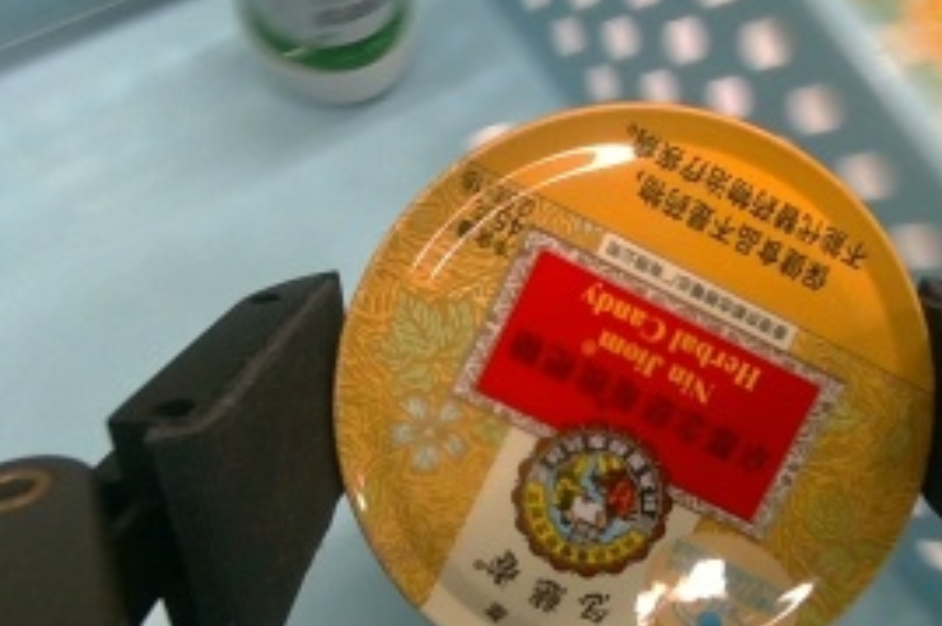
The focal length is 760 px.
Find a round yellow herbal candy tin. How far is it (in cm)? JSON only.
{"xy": [632, 403], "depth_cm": 8.0}
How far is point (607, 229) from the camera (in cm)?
7.9
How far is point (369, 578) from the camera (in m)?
0.17
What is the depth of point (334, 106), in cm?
19.0
